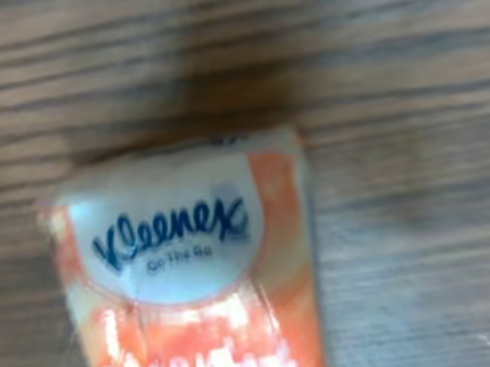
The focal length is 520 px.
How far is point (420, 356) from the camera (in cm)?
13.4
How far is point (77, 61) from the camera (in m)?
0.114
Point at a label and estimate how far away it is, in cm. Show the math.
Position in the image: (171, 233)
Edges: (78, 240), (262, 225)
Apparent size = √((262 − 78)² + (240 − 225)²) = 185 px
Real size ≈ 3.5 cm
Depth = focal length × real size / apparent size = 520 × 3.5 / 185 = 9.8 cm
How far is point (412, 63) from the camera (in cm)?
11.0
